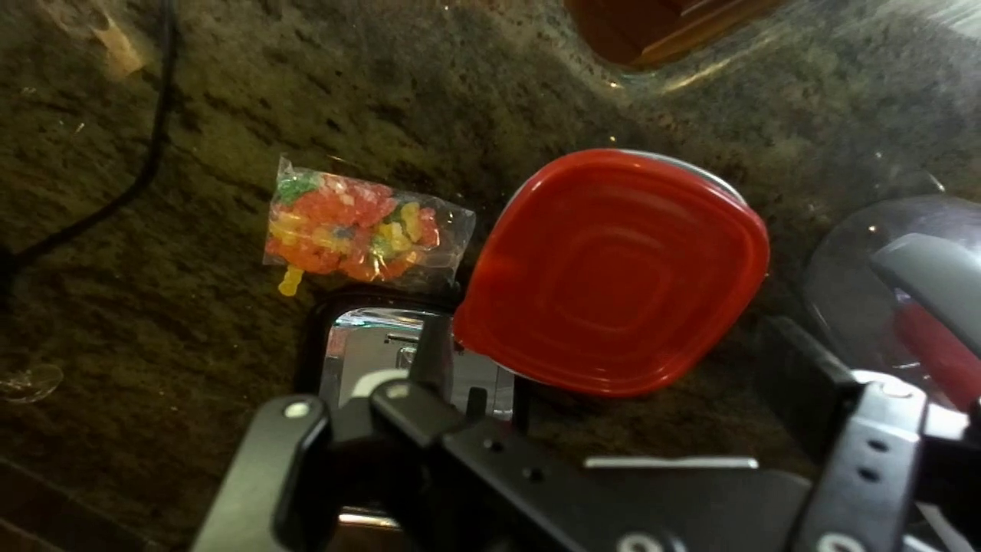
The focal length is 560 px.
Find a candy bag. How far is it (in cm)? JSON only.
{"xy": [349, 228], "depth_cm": 38.3}
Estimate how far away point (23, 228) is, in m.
0.400
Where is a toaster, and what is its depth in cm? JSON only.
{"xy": [375, 336], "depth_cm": 38.3}
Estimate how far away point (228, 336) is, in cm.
46.2
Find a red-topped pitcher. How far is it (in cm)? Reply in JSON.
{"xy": [867, 284], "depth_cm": 42.7}
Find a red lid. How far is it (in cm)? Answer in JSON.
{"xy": [620, 271], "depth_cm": 32.3}
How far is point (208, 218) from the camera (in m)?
0.398
